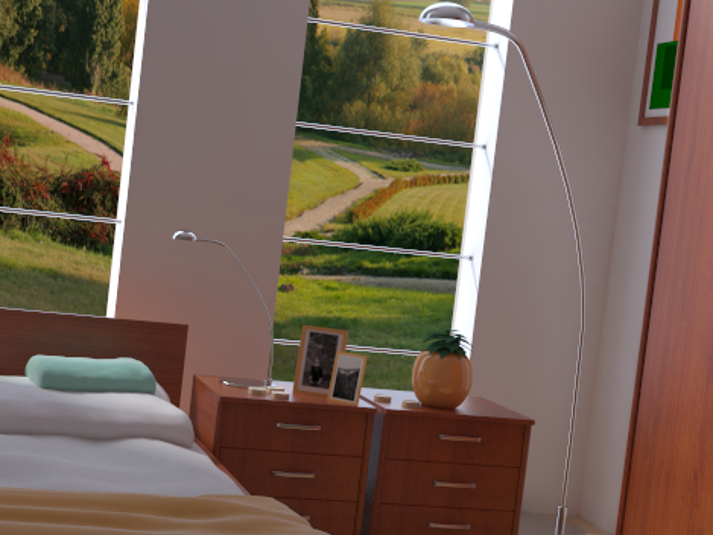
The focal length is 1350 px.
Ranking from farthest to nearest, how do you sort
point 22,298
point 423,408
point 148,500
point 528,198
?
point 22,298 → point 528,198 → point 423,408 → point 148,500

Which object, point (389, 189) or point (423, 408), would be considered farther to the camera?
point (389, 189)

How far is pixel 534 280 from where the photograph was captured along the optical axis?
4.57m

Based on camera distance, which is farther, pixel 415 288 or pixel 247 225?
pixel 415 288

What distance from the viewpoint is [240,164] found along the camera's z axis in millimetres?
4238

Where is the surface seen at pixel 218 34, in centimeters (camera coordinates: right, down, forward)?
(-43, -73, 418)

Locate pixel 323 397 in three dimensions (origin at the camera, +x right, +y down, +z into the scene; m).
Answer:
(-0.09, 0.36, 3.75)

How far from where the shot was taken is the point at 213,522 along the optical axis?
2.52 meters

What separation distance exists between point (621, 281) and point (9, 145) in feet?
9.57

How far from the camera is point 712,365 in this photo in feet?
10.5

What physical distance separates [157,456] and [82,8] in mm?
3401

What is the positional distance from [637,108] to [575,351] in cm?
84

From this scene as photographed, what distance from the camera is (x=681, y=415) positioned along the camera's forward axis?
3.30m

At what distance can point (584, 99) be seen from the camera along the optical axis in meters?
4.57

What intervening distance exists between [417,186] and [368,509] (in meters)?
2.81

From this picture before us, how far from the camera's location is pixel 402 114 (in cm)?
632

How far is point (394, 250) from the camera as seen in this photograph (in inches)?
177

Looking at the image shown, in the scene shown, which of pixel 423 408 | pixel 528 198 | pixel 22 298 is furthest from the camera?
pixel 22 298

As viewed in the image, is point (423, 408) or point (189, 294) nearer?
point (423, 408)

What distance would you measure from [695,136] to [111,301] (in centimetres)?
187

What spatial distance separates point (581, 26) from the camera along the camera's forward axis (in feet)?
14.9

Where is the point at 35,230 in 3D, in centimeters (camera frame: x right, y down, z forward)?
(-147, -17, 610)

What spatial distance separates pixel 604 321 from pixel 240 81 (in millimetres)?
1485
